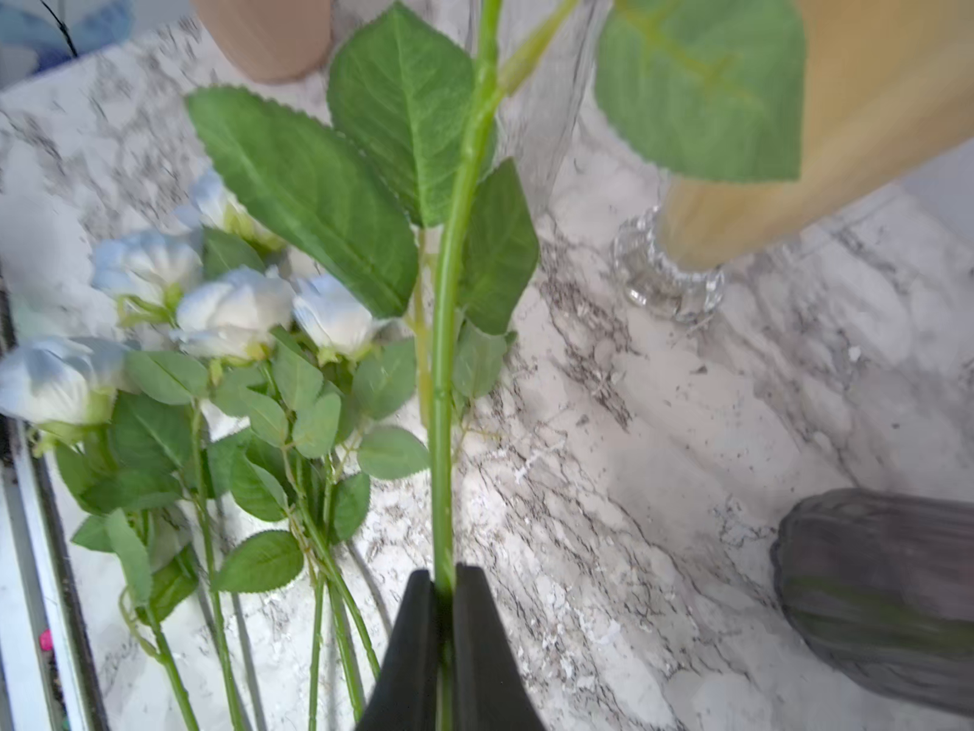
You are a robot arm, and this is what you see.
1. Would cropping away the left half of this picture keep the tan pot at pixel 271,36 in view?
No.
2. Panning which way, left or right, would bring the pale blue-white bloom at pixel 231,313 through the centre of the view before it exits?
Left.
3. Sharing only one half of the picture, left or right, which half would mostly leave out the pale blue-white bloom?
Right.
